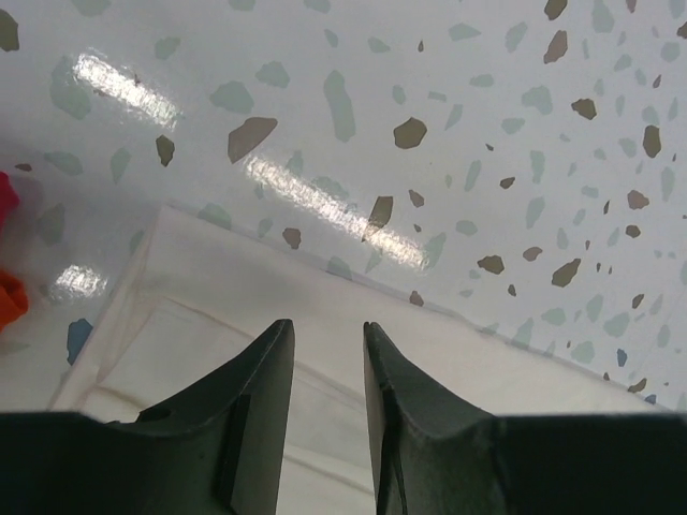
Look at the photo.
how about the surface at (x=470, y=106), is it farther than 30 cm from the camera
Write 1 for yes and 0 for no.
0
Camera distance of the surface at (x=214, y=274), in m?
About 0.194 m from the camera.
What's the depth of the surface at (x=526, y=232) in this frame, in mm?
I'd say 248 mm.
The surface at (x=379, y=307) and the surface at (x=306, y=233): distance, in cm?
Around 5.7 cm.
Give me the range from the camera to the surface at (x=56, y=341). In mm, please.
About 178 mm.
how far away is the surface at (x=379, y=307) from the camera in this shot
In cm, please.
Somewhere near 22.5 cm.
